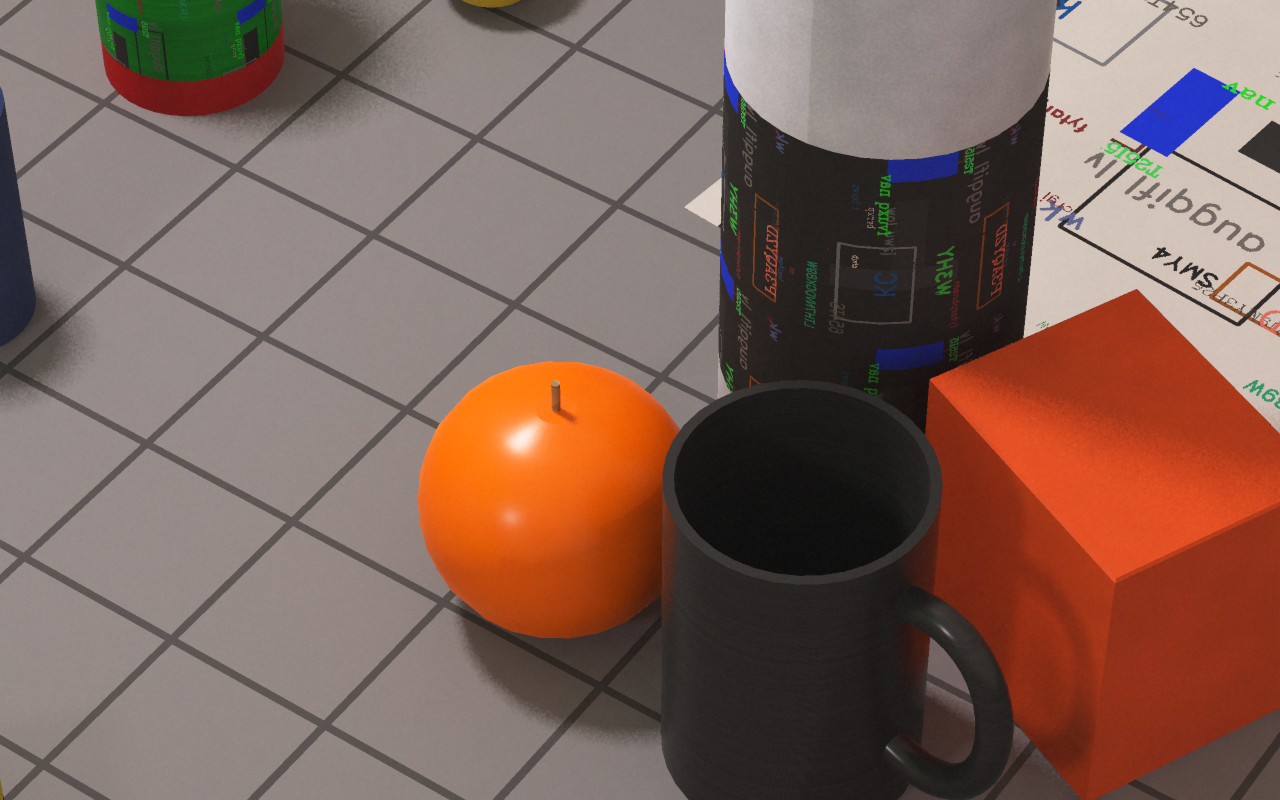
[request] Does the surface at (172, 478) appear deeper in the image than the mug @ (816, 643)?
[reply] yes
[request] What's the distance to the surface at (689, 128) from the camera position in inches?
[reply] ~48.6 inches
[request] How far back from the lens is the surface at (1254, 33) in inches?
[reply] ~49.9 inches
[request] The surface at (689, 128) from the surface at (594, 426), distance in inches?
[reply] ~8.6 inches
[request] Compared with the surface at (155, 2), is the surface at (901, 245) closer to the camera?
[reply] yes
